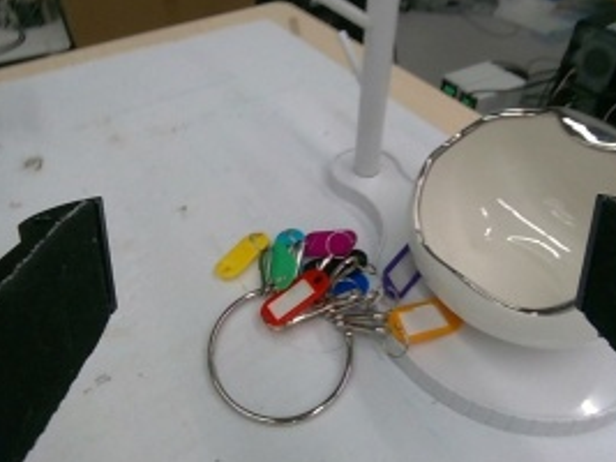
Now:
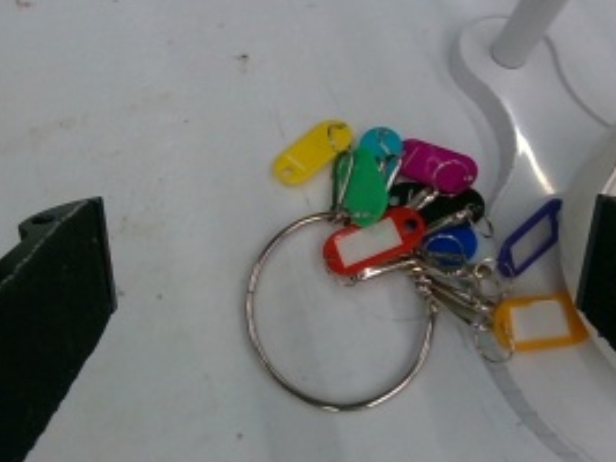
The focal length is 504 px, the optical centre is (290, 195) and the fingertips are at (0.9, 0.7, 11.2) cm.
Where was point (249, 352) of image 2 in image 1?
[217, 398]
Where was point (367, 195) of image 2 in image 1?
[284, 268]
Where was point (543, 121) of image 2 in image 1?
[395, 200]
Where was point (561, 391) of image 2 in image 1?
[453, 363]
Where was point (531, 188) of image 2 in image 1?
[398, 241]
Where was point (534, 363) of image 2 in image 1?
[428, 350]
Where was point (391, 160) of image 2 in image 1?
[297, 245]
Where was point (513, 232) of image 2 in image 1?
[387, 265]
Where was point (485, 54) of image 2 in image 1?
[350, 172]
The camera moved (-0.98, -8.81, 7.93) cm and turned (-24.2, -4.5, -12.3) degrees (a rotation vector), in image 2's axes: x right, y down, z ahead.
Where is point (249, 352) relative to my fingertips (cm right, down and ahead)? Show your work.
In image 1: (217, 398)
Lens distortion: small
Corrected for the turn = (217, 398) rotated by (24.2, 4.5, 12.3) degrees = (244, 161)
Parallax in y = 161 - 352 = -191 px
Pixels from centre = 161 - 195 = -34 px
Depth = (focal length × move down - pixels from centre × move ahead) / parallax = (504 × (-8.81) - (-34) × 7.93) / (-191) = (-4440.24 - (-269.62)) / (-191) = -4170.62 / (-191) = 21.8 cm
Right of the camera = (x - centre x) × depth / focal length = (249 - 290) × 21.8 / 504 = -1.8 cm
Down from the camera = (y - centre y) × depth / focal length = (352 - 195) × 21.8 / 504 = 6.8 cm
From the fingertips = (right, down, depth) - fingertips = (-1.8, 6.8, 21.8) - (0.9, 0.7, 11.2) = (-2.7, 6.1, 10.6) cm
If I closed now, would that point be between the fingertips? no
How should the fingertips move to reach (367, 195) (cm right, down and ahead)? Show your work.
In image 1: (284, 268)
Lens distortion: small
Corrected for the turn = (284, 268) rotated by (24.2, 4.5, 12.3) degrees = (332, 54)
Parallax in y = 54 - 195 = -141 px
Pixels from centre = 54 - 195 = -141 px
Depth = (focal length × move down - pixels from centre × move ahead) / parallax = (504 × (-8.81) - (-141) × 7.93) / (-141) = (-4440.24 - (-1118.13)) / (-141) = -3322.11 / (-141) = 23.6 cm
Right of the camera = (x - centre x) × depth / focal length = (367 - 290) × 23.6 / 504 = 3.6 cm
Down from the camera = (y - centre y) × depth / focal length = (195 - 195) × 23.6 / 504 = 0.0 cm
From the fingertips = (right, down, depth) - fingertips = (3.6, 0.0, 23.6) - (0.9, 0.7, 11.2) = (2.7, -0.7, 12.4) cm
If I closed now, would that point be between the fingertips? no
